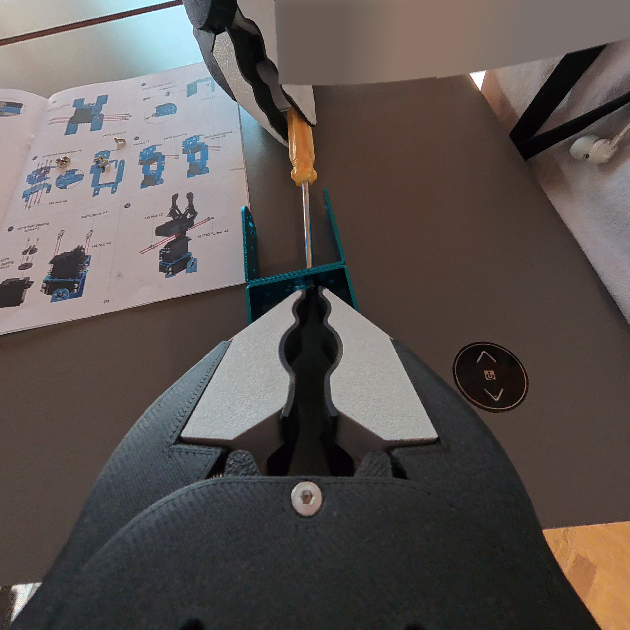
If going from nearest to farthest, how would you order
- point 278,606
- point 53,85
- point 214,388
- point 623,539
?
point 278,606 < point 214,388 < point 623,539 < point 53,85

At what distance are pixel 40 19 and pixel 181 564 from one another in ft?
2.233

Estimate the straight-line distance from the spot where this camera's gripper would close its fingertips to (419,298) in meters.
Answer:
0.062

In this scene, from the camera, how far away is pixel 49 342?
6.75 inches

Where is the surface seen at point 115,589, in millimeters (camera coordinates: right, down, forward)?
(-30, 42, 40)

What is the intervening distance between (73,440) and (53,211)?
0.620ft

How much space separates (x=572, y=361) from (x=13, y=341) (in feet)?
1.088

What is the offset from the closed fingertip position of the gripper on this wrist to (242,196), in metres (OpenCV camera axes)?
(-0.055, -0.077, 0.050)

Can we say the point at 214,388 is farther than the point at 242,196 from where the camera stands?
No

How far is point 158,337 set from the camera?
0.540 feet

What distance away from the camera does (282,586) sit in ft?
0.132

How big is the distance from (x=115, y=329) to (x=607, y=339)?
0.280m

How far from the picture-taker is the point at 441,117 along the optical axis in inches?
8.33

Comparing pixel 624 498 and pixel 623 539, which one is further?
pixel 623 539

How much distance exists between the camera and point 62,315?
17.8cm

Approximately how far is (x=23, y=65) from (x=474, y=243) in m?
0.557

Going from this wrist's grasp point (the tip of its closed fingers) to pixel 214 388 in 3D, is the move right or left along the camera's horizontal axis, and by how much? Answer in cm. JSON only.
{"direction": "left", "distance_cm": 2.9}

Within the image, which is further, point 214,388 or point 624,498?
point 624,498

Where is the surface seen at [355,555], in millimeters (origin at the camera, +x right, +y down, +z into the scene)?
(7, 39, 43)

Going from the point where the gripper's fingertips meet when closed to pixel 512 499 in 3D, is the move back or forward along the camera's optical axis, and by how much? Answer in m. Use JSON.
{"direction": "back", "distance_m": 0.099}

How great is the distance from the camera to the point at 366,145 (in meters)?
0.209

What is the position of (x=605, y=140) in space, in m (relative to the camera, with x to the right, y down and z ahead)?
(0.152, -0.091, 0.138)

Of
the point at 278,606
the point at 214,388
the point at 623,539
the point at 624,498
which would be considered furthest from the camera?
the point at 623,539

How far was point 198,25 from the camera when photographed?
0.204 meters

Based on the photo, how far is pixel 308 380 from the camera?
0.145m

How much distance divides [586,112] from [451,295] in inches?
4.89

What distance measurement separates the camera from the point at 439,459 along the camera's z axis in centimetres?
6.0
